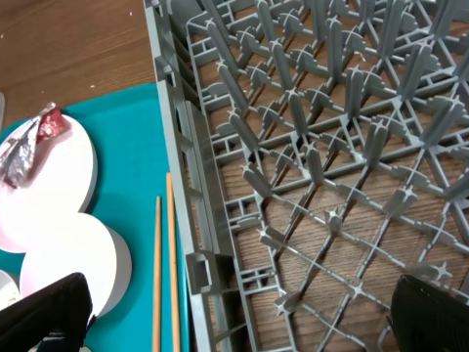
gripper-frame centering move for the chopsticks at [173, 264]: left: 0.07 meters, then down: 0.16 meters
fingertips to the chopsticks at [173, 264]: 0.26 meters
